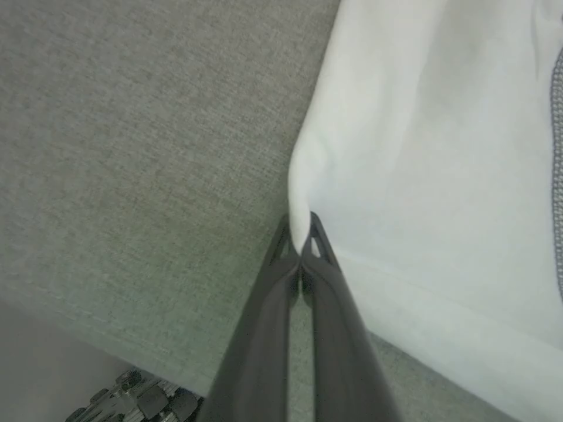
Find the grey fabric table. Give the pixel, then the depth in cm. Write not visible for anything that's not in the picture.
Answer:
(92, 147), 11.3 cm
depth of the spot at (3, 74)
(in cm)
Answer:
That's 10.6 cm.
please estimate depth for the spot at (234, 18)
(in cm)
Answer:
It's about 11.2 cm away.
